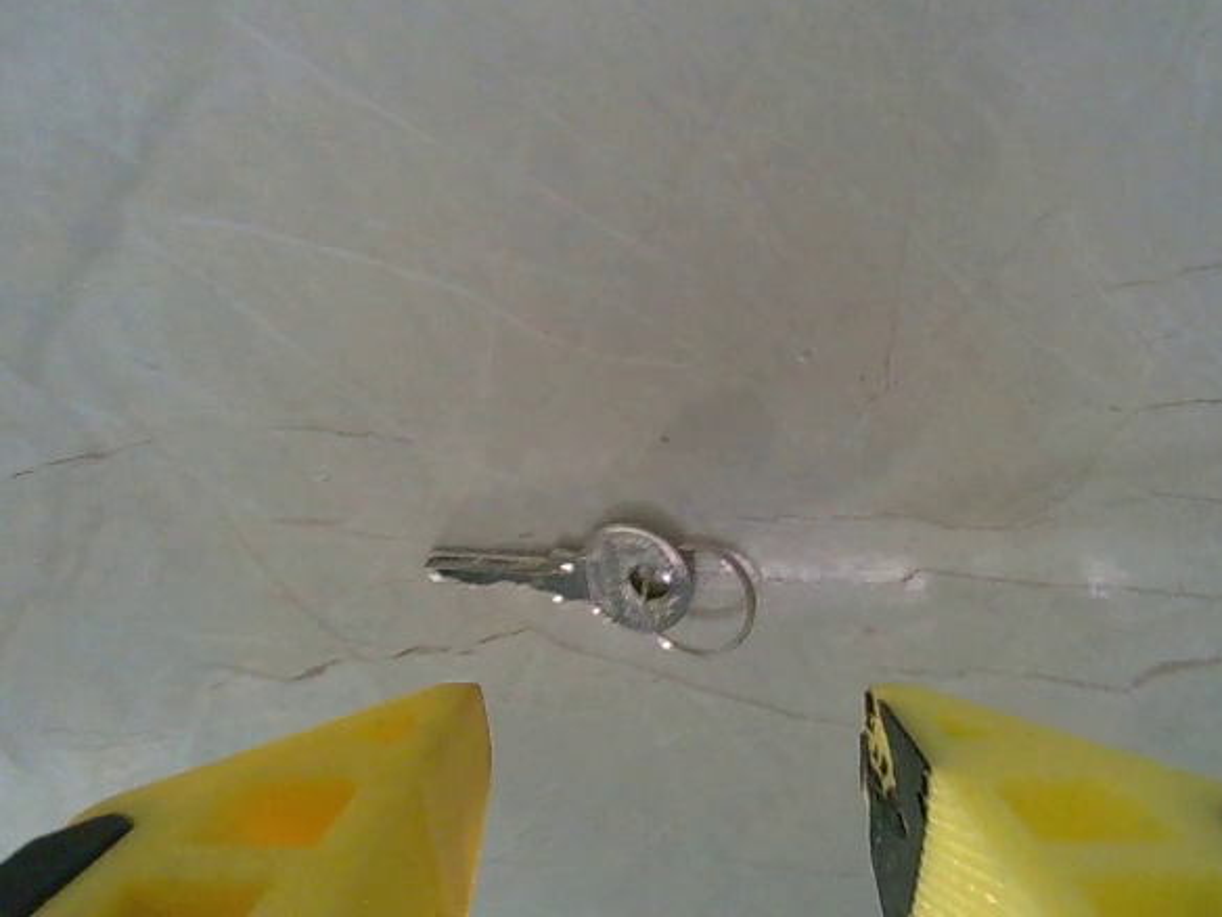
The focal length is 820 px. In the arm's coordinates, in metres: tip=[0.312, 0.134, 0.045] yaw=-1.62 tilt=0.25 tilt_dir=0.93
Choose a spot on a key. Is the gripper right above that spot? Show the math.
Key: pixel (607, 580)
Spot straight below the gripper: (716, 582)
Offset right in the picture ≈ -0.018 m
Offset up in the picture ≈ -0.002 m
Picture right, in the arm's axes = (cos(yaw), sin(yaw)) = (cos(-1.62), sin(-1.62)) = (-0.049, -0.999)
Picture up, in the arm's axes = (-sin(yaw), cos(yaw)) = (0.999, -0.049)
Move = offset right · picture right + offset up · picture up = -0.018 · (-0.049, -0.999) + (-0.002) · (0.999, -0.049) = (-0.001, 0.018) m
Target = tip + move = (0.312, 0.134) + (-0.001, 0.018) = (0.311, 0.152) m
Length of the move = √((-0.001)² + 0.018²) = 0.018 m
Lined up (within 0.02 m)? 0.018 < 0.02, so yes
